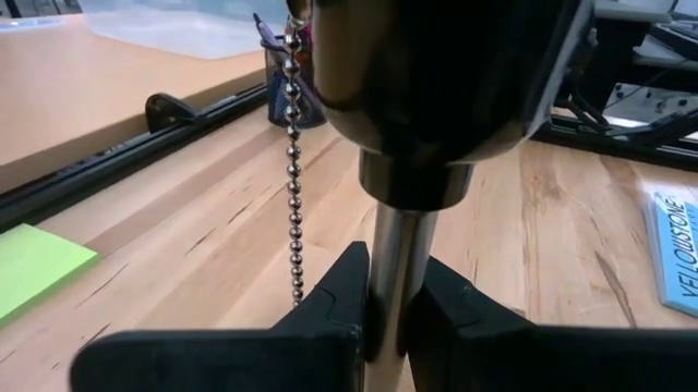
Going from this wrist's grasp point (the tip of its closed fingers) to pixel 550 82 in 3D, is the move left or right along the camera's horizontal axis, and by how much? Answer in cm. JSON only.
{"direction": "right", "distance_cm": 1.8}

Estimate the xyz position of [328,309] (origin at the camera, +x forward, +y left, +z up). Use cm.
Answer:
(6.4, 0.4, -2.0)

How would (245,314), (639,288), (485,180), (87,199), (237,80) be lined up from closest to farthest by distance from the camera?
(245,314), (639,288), (87,199), (485,180), (237,80)

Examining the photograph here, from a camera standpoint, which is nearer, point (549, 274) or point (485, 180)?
point (549, 274)

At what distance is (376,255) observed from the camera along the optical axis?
7.0cm

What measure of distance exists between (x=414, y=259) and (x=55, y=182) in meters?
0.300

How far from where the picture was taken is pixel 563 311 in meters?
0.200

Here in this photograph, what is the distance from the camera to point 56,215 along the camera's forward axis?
24.2 centimetres

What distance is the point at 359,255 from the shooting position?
0.309 ft

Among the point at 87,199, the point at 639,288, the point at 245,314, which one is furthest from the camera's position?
the point at 87,199

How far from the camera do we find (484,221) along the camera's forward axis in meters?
0.262

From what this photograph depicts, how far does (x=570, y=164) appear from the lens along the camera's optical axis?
0.343m

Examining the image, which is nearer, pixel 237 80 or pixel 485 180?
pixel 485 180

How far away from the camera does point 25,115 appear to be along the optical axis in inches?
12.27

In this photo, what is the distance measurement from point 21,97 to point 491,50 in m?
0.457

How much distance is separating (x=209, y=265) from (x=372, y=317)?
0.529 feet

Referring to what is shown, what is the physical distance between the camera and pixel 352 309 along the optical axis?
2.56 inches

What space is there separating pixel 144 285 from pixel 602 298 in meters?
0.265

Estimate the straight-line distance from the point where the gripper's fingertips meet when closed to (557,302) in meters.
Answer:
0.148

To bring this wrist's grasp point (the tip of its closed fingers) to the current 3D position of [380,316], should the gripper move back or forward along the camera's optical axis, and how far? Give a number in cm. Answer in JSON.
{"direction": "back", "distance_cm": 3.5}

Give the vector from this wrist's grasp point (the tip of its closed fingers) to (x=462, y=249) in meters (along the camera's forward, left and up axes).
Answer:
(0.126, -0.064, -0.015)

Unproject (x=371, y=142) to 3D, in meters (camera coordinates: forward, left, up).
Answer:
(0.057, -0.003, 0.009)

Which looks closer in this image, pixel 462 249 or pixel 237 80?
pixel 462 249

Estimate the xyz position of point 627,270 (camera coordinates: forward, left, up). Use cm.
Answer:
(23.0, -18.1, -4.7)

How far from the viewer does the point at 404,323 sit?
77 millimetres

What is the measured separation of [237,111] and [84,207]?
7.26 inches

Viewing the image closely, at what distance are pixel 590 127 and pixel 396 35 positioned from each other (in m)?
0.413
